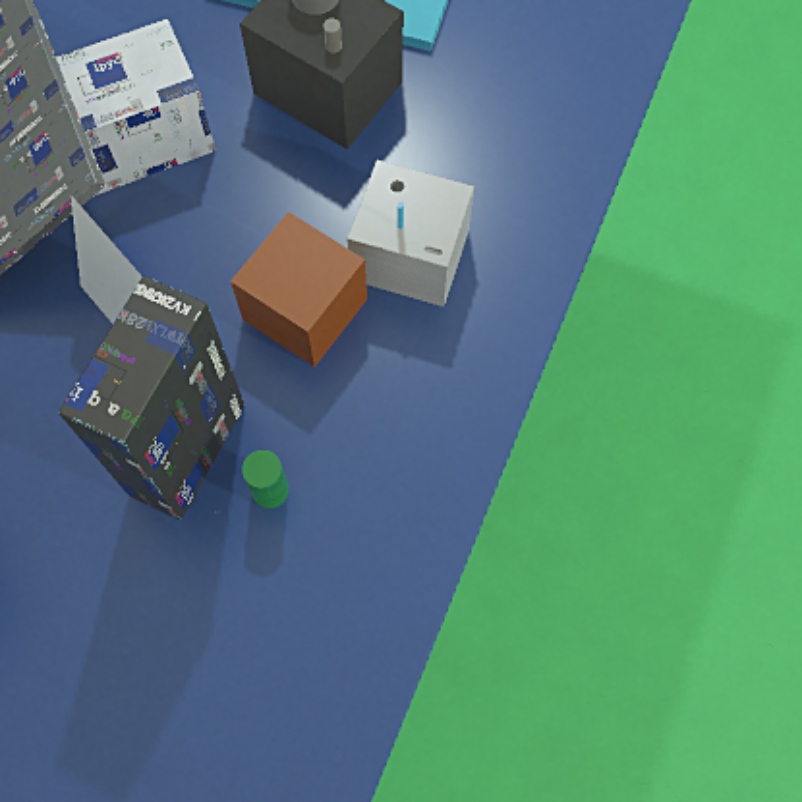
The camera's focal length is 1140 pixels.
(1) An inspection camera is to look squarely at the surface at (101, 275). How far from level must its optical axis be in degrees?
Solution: 13
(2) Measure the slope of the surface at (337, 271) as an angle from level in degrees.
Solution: 1
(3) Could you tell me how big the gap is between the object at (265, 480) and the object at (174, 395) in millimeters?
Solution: 29
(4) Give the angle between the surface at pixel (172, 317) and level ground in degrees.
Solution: 0
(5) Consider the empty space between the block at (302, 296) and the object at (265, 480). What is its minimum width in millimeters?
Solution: 73
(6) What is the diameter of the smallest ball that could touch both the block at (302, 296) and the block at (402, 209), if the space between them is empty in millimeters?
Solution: 5
